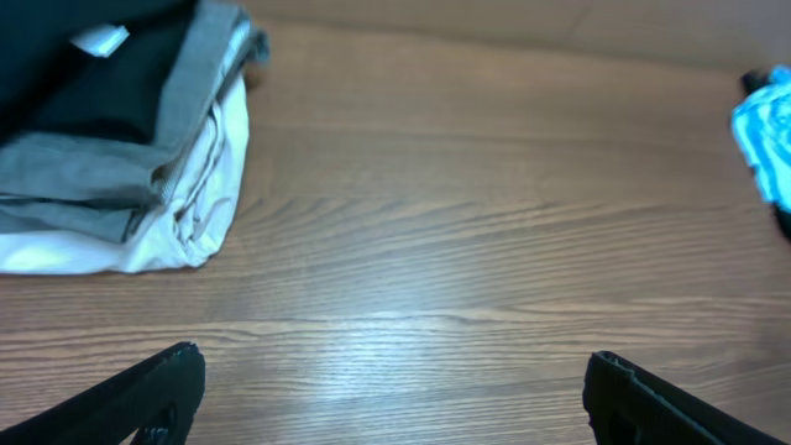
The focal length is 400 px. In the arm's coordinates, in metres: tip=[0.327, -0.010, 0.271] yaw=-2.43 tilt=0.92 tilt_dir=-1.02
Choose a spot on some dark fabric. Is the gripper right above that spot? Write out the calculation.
Dark fabric: pixel (76, 93)
Where the gripper would land: (325, 399)
Gap right in the picture ~ -0.195 m
Gap up in the picture ~ 0.186 m
Picture right, in the arm's axes = (cos(yaw), sin(yaw)) = (cos(-2.43), sin(-2.43)) = (-0.757, -0.653)
Picture up, in the arm's axes = (-sin(yaw), cos(yaw)) = (0.653, -0.757)
Move = gap right * picture right + gap up * picture up = -0.195 * (-0.757, -0.653) + 0.186 * (0.653, -0.757) = (0.269, -0.013) m
Target = tip + move = (0.327, -0.010) + (0.269, -0.013) = (0.596, -0.023) m
Distance to move = sqrt(0.269**2 + (-0.013)**2) = 0.269 m
Lined up (within 0.02 m)? 0.269 >= 0.02, so no
